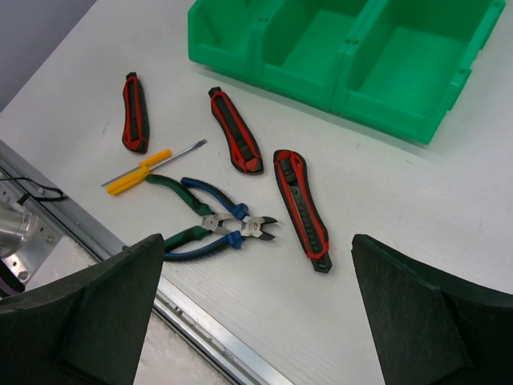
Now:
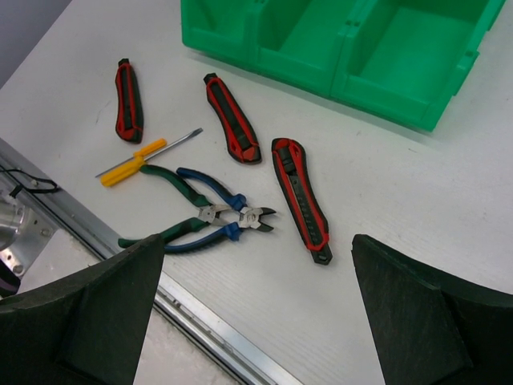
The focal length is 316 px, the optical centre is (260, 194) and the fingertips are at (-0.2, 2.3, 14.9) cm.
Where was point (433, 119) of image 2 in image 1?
[429, 133]
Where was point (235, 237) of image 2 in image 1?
[237, 246]
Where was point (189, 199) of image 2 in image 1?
[193, 208]
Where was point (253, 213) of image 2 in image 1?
[255, 222]
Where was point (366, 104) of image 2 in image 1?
[365, 118]
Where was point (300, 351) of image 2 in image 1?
[300, 359]
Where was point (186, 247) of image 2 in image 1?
[189, 255]
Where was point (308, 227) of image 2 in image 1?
[309, 236]
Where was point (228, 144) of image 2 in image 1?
[231, 155]
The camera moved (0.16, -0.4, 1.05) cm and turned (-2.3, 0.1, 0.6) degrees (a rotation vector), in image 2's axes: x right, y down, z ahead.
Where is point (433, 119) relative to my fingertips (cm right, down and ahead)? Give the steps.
In image 1: (429, 133)
Lens distortion: small
Without the rotation = (429, 133) rotated by (2.3, -0.1, -0.6) degrees = (429, 118)
Parallax in x = 429 - 433 = -4 px, too small to triangulate
Depth ~ 31.7 cm
Right of the camera ~ 17.5 cm
Down from the camera ~ -7.6 cm
From the fingertips = (right, down, depth) - fingertips = (17.5, -7.6, 31.7) - (-0.2, 2.3, 14.9) = (17.7, -9.9, 16.8) cm
Between the fingers? no
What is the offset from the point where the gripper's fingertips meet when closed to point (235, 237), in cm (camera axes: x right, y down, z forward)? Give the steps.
In image 1: (237, 246)
Lens distortion: small
Without the rotation = (237, 246) rotated by (2.3, -0.1, -0.6) degrees = (237, 233)
Parallax in y = 233 - 237 = -4 px, too small to triangulate
Depth ~ 35.8 cm
Right of the camera = (x - centre x) * depth / focal length = (235 - 260) * 35.8 / 316 = -2.8 cm
Down from the camera = (y - centre y) * depth / focal length = (237 - 194) * 35.8 / 316 = 4.9 cm
From the fingertips = (right, down, depth) - fingertips = (-2.8, 4.9, 35.8) - (-0.2, 2.3, 14.9) = (-2.6, 2.6, 20.9) cm
Between the fingers? no
